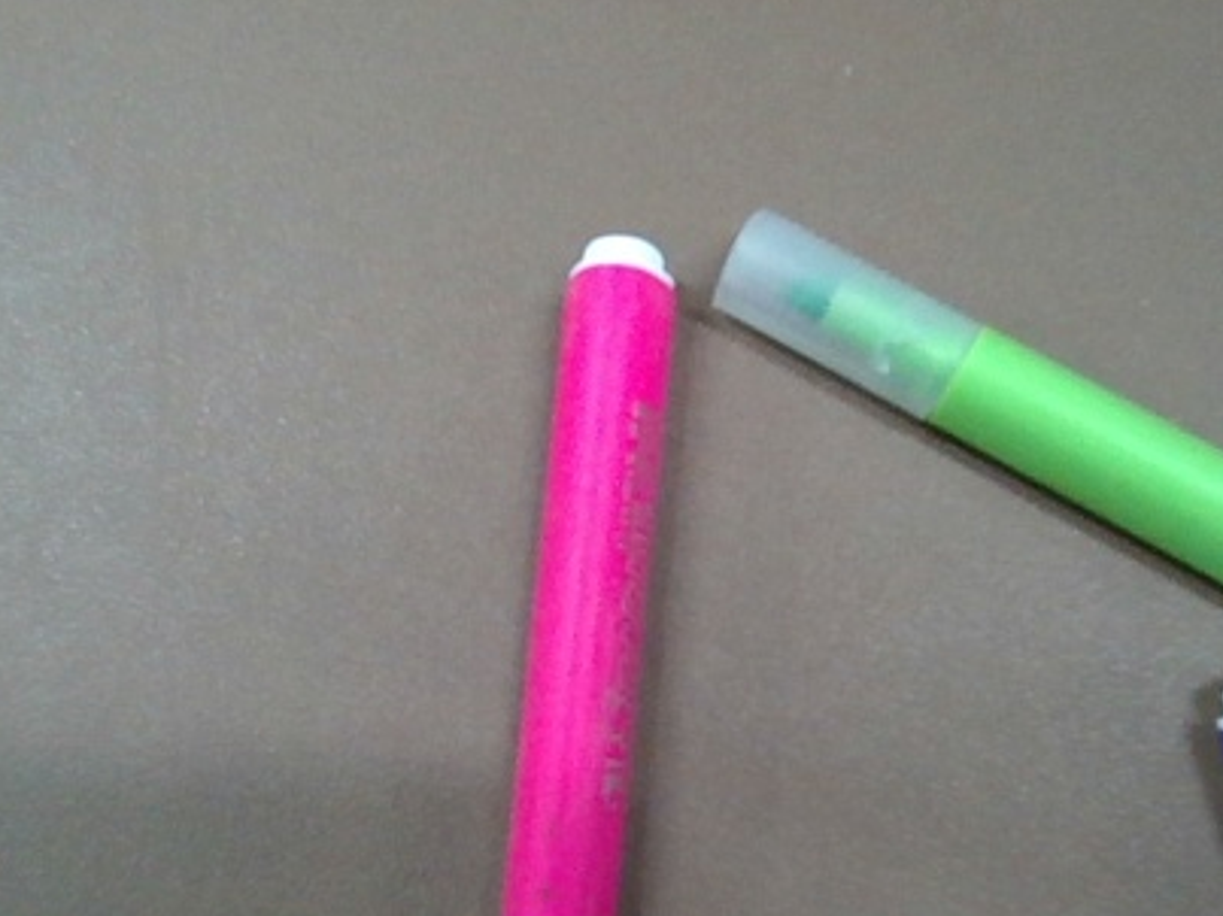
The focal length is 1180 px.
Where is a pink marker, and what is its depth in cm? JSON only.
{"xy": [620, 304], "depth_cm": 16.3}
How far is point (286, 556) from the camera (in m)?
0.175
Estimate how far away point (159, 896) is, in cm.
17.1
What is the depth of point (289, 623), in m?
0.174
